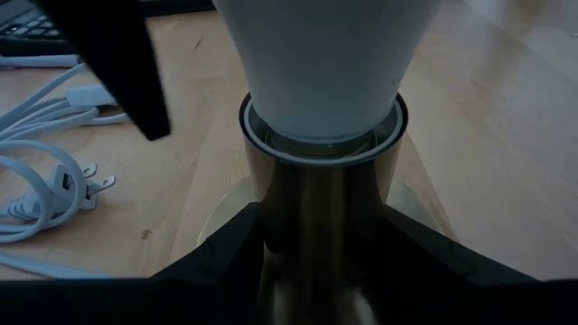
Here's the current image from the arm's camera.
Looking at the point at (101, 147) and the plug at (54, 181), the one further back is the point at (101, 147).
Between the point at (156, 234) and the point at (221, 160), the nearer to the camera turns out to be the point at (156, 234).
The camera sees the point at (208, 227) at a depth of 0.14 m.
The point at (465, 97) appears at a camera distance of 0.21 m.
